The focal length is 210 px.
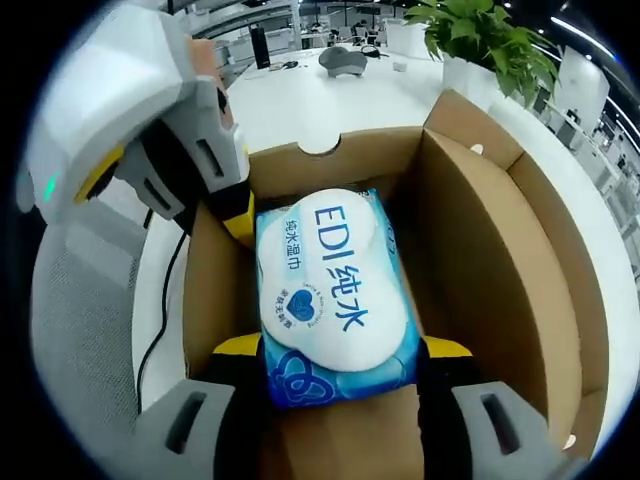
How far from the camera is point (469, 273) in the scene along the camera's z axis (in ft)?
0.345

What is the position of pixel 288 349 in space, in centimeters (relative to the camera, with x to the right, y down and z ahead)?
(-2.3, 5.2, 9.3)

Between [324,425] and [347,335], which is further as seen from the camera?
[324,425]

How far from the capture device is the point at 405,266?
16.6 cm

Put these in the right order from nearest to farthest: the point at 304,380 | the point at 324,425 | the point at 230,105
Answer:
the point at 304,380
the point at 324,425
the point at 230,105

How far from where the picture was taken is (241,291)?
13.6 cm

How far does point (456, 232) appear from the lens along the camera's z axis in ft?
0.374

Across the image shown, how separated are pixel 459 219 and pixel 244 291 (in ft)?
0.497

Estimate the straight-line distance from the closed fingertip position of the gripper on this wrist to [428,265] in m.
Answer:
0.078

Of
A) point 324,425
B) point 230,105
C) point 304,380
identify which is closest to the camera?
point 304,380

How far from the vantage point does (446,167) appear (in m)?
0.112

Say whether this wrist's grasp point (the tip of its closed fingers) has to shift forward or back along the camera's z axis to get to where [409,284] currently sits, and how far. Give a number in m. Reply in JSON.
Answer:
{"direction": "forward", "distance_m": 0.032}

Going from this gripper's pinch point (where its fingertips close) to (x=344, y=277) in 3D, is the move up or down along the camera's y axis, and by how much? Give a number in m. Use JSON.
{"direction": "up", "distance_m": 0.039}

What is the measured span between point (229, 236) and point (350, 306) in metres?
0.097

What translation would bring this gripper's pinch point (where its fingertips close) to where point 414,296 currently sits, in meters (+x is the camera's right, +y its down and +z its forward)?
(0.050, -0.015, 0.027)

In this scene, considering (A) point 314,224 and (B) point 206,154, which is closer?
(B) point 206,154

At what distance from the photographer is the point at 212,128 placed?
0.076 m

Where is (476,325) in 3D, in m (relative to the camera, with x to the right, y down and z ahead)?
(0.082, 0.047, 0.097)

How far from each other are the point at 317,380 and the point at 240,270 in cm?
9.5

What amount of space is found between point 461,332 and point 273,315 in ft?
0.379

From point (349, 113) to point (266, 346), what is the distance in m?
0.362

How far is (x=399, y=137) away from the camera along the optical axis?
0.127 metres

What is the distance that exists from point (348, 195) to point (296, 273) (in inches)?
2.29

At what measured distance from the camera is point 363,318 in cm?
9.2

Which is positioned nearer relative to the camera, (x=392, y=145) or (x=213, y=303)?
(x=213, y=303)

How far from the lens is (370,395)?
0.088 meters

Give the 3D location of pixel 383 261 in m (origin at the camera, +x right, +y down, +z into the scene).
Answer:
(0.025, 0.009, 0.109)
